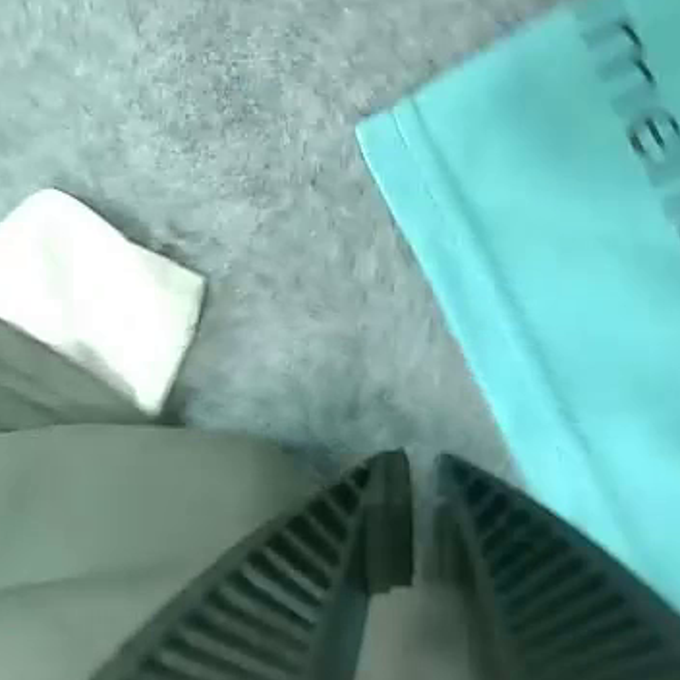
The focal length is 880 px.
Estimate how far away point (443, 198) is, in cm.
21.4
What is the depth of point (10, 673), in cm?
17.8
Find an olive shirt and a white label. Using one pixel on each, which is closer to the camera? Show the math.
Olive shirt: pixel (22, 485), depth ≈ 20.7 cm
White label: pixel (80, 294), depth ≈ 23.3 cm
Depths: 20.7 < 23.3
Closer: olive shirt
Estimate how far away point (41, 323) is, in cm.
23.5
